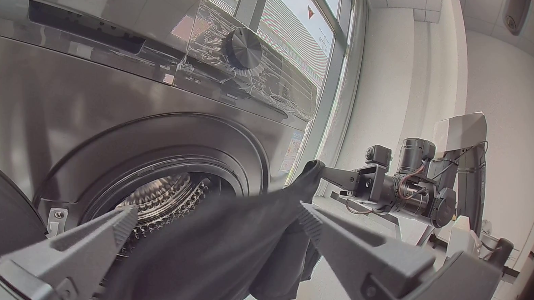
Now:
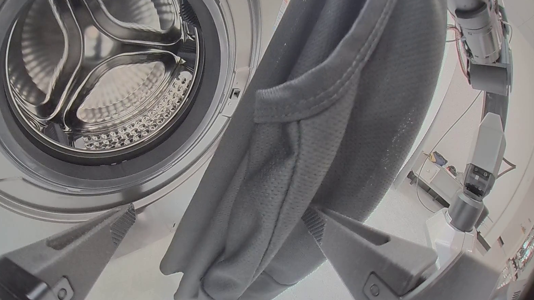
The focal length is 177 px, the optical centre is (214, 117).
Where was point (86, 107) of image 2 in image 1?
[123, 207]
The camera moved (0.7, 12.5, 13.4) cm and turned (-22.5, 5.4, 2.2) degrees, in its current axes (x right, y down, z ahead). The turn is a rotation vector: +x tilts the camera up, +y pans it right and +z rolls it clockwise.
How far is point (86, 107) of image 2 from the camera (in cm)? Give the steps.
Same point in image 1: (123, 207)
Lens distortion: too large to triangulate
Depth ~ 42.1 cm
